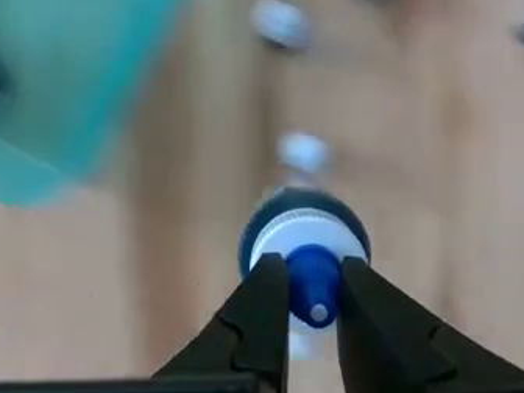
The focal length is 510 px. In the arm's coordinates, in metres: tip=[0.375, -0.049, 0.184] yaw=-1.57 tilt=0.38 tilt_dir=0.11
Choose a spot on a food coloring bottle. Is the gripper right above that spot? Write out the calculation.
Food coloring bottle: pixel (308, 236)
Where the gripper would land: (324, 285)
Offset right in the picture ≈ -0.004 m
Offset up in the picture ≈ 0.010 m
Picture right, in the arm's axes = (cos(yaw), sin(yaw)) = (cos(-1.57), sin(-1.57)) = (0.001, -1.000)
Picture up, in the arm's axes = (-sin(yaw), cos(yaw)) = (1.000, 0.001)
Move = offset right × picture right + offset up × picture up = -0.004 × (0.001, -1.000) + 0.010 × (1.000, 0.001) = (0.010, 0.004) m
Target = tip + move = (0.375, -0.049) + (0.010, 0.004) = (0.385, -0.045) m
Length of the move = √(0.010² + 0.004²) = 0.011 m
Lined up (within 0.02 m)? 0.011 < 0.02, so yes
